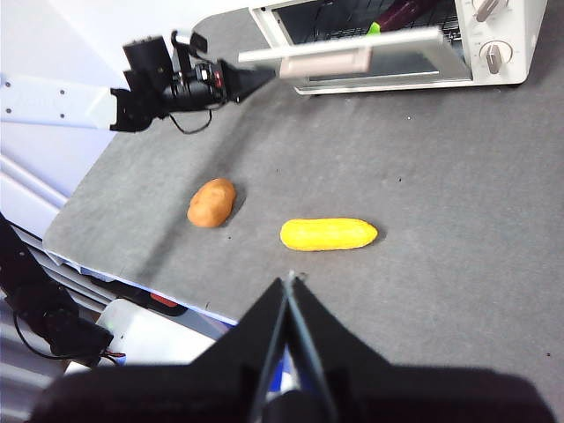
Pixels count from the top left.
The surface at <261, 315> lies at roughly 10.0 cm from the camera.
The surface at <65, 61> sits 146.4 cm from the camera.
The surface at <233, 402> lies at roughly 5.3 cm from the camera.
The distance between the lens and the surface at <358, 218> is 54.5 cm.
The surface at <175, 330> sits 58.8 cm from the camera.
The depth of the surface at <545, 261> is 41.4 cm.
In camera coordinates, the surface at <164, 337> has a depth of 59.1 cm.
